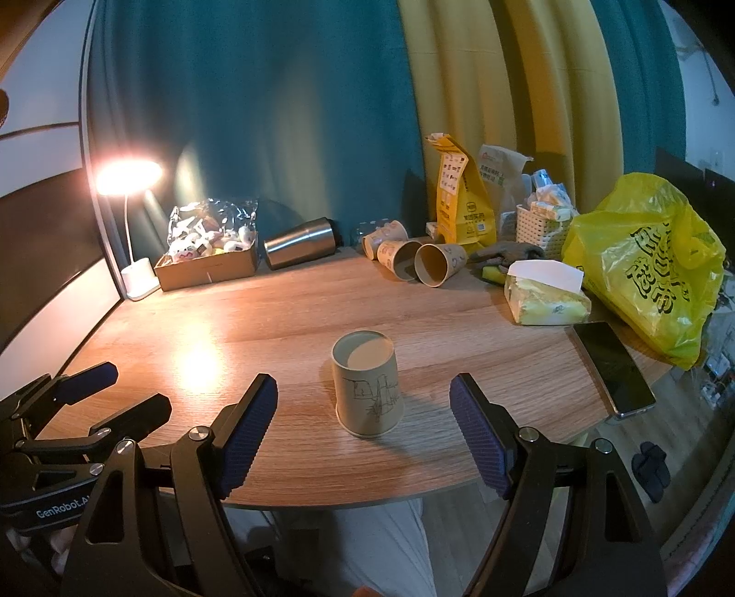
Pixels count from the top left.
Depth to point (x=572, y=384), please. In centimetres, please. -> Point (x=572, y=384) sits about 25.5cm away.
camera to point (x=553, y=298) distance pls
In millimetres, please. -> 329mm or so.
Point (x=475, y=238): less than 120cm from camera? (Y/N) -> Y.
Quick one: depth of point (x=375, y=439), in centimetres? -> 24.4cm.
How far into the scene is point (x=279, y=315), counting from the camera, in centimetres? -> The camera is 44.8cm from point (x=279, y=315).
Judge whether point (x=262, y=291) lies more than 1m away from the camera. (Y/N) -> N.
